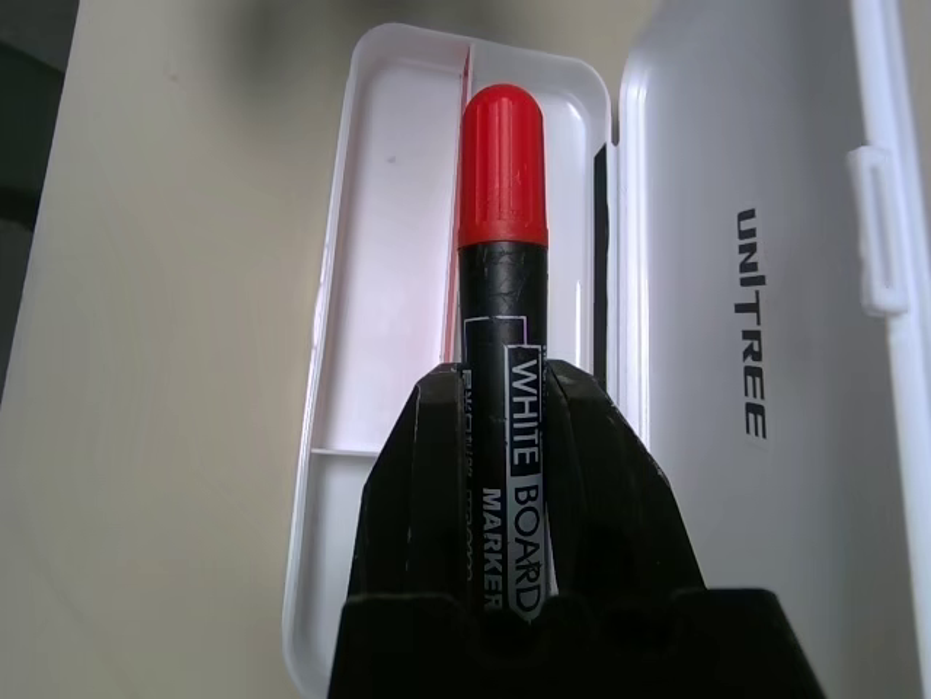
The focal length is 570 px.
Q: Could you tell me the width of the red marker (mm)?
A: 15mm.
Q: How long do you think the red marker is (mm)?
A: 96mm.
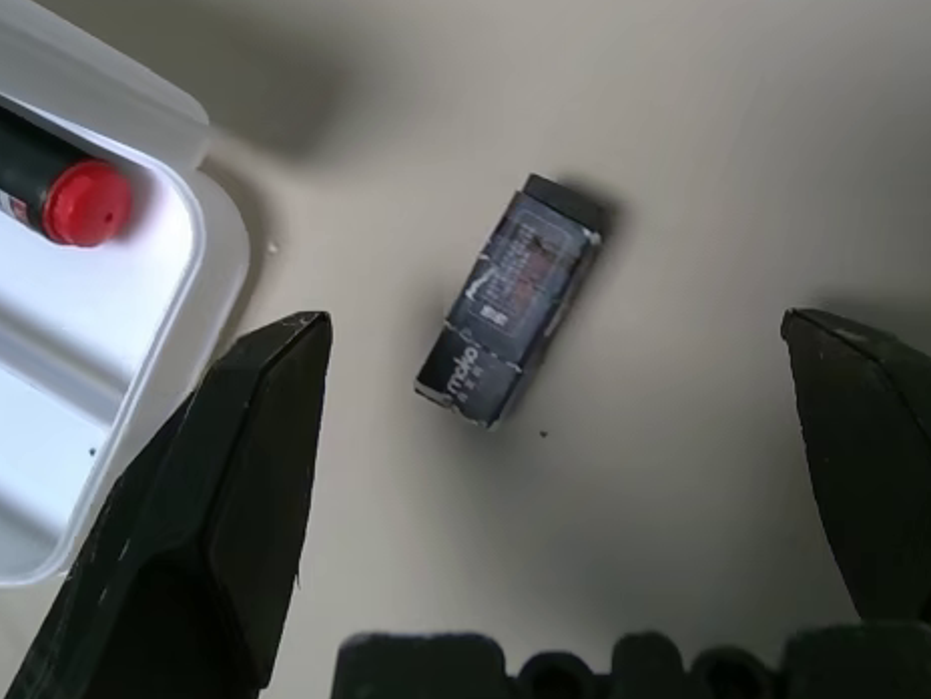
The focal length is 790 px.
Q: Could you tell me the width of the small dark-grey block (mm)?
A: 18mm.
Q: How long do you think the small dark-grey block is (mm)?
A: 42mm.
